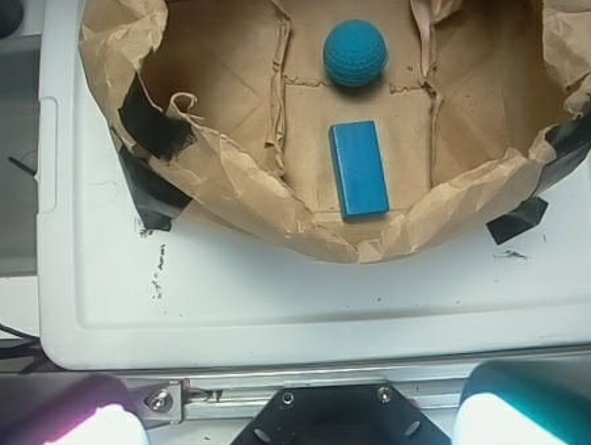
1. Which of these two is further from the camera: the spot at pixel (235,273), the spot at pixel (106,63)?
The spot at pixel (235,273), it's more distant.
2. If I'm looking through this camera, how far away is the spot at pixel (80,244)?
Estimated at 0.297 metres.
3. What depth would a depth sensor at the camera report for the spot at pixel (427,59)?
Maybe 0.306 metres.
4. What's the length of the vector from the spot at pixel (235,273) to the spot at pixel (260,104)?
Roughly 0.118 metres.
5. Out of the spot at pixel (174,58) and the spot at pixel (237,196), which is closer in?
The spot at pixel (237,196) is nearer the lens.
